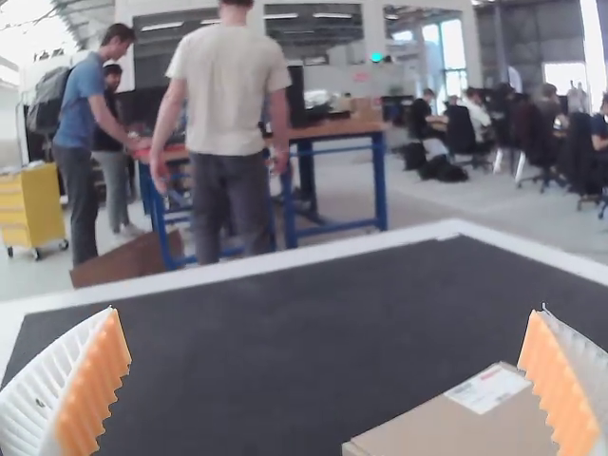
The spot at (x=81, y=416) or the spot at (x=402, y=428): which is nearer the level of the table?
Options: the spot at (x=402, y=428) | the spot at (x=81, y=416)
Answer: the spot at (x=402, y=428)
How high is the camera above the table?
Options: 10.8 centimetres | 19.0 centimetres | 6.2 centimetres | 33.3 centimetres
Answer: 33.3 centimetres
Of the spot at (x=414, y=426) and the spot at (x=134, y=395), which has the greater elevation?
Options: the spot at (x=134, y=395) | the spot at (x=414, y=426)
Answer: the spot at (x=414, y=426)
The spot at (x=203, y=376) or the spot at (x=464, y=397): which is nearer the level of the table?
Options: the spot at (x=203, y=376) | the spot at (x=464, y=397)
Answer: the spot at (x=203, y=376)
